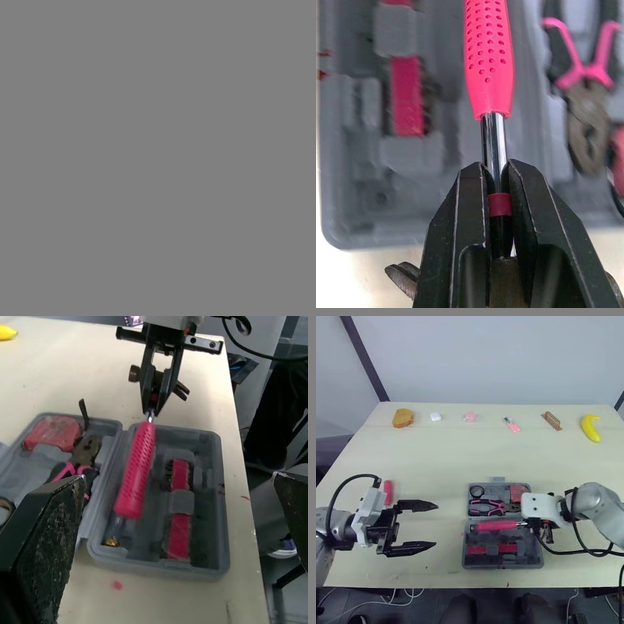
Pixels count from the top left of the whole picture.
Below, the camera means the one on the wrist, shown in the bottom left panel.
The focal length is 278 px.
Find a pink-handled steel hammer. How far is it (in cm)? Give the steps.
Location: (135, 470)
Opposite edges: (123, 475), (147, 482)
Span in pixels = √((147 - 123)² + (482 - 475)²) = 25 px
Real span ≈ 2.3 cm
Depth = focal length × real span / span in pixels = 278 × 2.3 / 25 = 25.6 cm
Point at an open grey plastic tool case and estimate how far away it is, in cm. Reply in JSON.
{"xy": [208, 518], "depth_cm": 26.6}
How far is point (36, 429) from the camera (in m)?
0.34
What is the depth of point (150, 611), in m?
0.21
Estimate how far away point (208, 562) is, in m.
0.23
